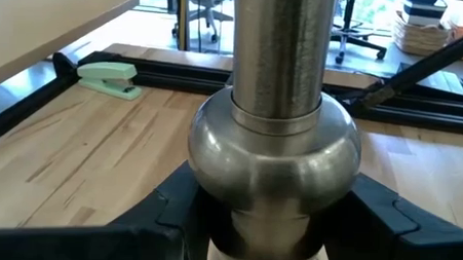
[INFO] the green stapler seen at (105, 76) width, estimated: 2.3in.
[INFO] estimated depth of the green stapler seen at (105, 76): 23.5in.
